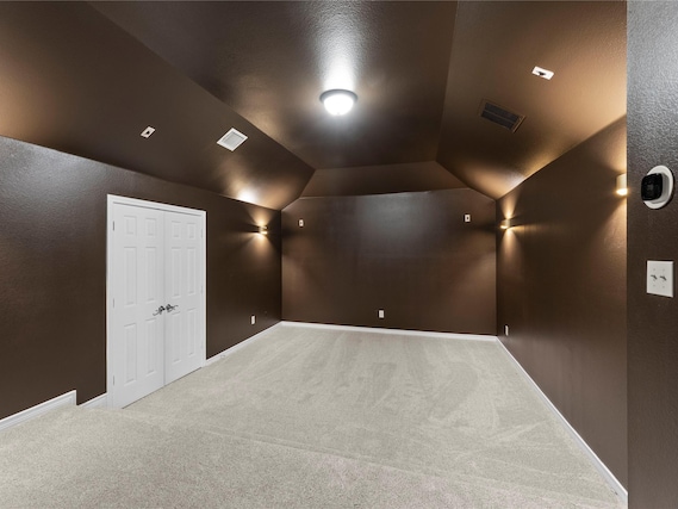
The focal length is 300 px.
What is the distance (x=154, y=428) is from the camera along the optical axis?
6.73 feet

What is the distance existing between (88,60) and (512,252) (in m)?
4.75

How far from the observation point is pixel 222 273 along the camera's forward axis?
448 cm

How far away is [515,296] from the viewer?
3.99 metres

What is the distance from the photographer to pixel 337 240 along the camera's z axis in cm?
592

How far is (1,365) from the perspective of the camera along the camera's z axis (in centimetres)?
208

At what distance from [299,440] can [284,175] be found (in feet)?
12.5

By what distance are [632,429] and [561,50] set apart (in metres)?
1.95

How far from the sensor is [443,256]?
5375mm

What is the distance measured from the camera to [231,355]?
444cm

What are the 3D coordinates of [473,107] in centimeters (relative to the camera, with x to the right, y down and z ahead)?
(123, -134, 274)

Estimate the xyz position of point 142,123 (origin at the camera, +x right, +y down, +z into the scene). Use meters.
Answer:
(-1.79, -1.19, 2.66)

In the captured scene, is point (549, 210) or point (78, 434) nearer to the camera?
point (78, 434)

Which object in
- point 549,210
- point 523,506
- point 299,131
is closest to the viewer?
point 523,506

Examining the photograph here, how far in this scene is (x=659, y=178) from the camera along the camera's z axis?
1.02 meters

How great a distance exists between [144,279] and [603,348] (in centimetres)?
414

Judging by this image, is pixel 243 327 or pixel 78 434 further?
pixel 243 327

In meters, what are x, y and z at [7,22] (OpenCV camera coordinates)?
(-1.85, -1.29, 1.61)

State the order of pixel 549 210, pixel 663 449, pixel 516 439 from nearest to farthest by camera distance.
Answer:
1. pixel 663 449
2. pixel 516 439
3. pixel 549 210

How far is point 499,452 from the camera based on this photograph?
89.4 inches

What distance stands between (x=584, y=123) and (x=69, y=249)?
164 inches

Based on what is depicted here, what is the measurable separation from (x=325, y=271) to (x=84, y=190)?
4.04 meters

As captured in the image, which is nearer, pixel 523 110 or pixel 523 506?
pixel 523 506
